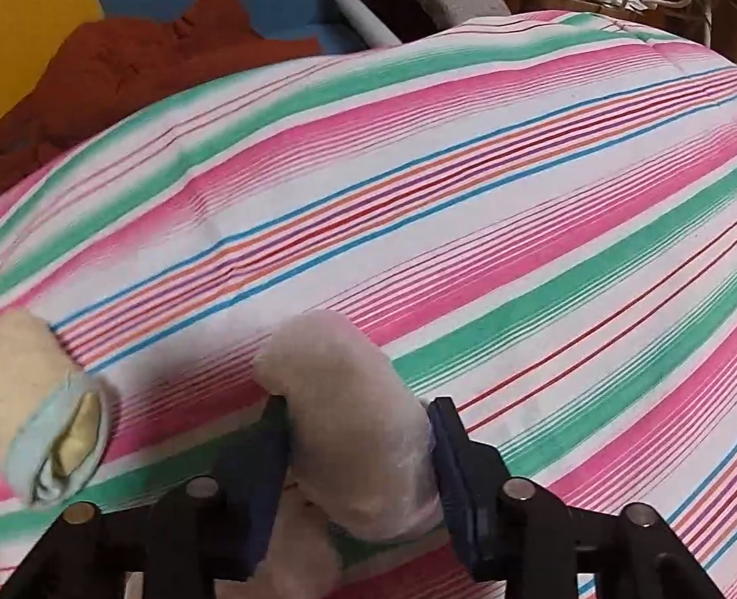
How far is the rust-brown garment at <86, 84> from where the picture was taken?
The rust-brown garment at <86, 84> is at a depth of 0.197 m.
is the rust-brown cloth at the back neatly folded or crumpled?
crumpled
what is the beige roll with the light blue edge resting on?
It's resting on the striped fabric.
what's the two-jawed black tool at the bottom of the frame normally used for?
It's a gripper, used for grasping and picking up objects.
